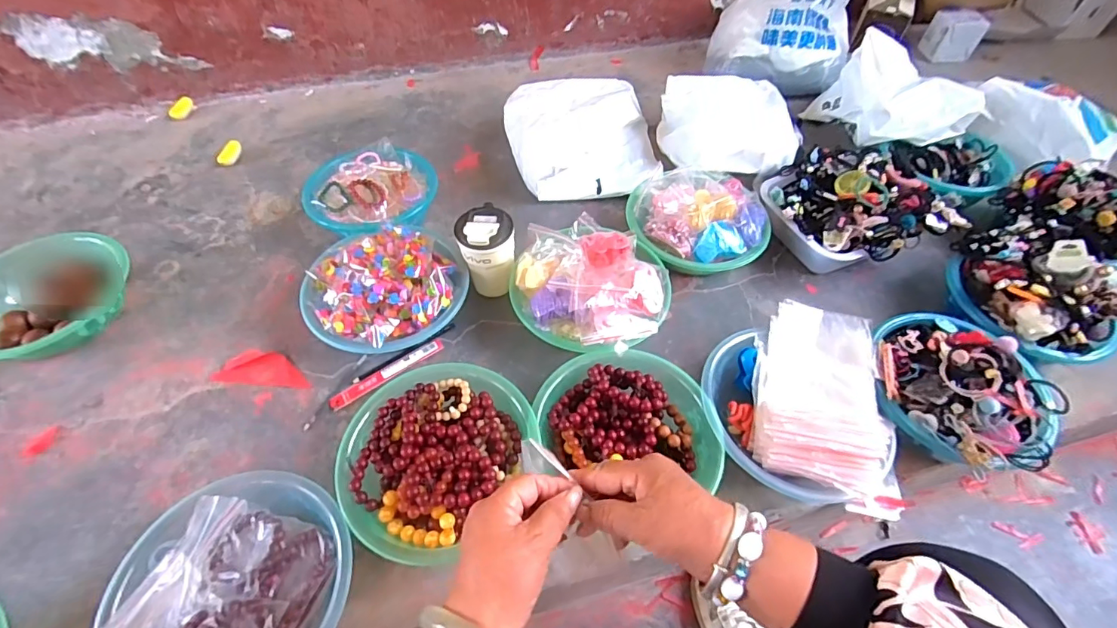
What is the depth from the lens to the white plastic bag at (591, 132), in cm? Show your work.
Edge pixels: (506, 136), (649, 136)
Actual size parallel to the image plane ≈ 29.3 cm
Size in the image = 649 - 506 = 143 px
Focal length ≈ 490 px
Distance = focal length · actual size / size in the image = 490 · 29.3 / 143 = 100.4 cm
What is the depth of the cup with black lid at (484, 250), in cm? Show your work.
Edge pixels: (473, 207), (506, 294)
Actual size parallel to the image plane ≈ 14.8 cm
Size in the image = √((506 - 473)² + (294 - 207)²) = 93 px
Distance = focal length · actual size / size in the image = 490 · 14.8 / 93 = 78.0 cm
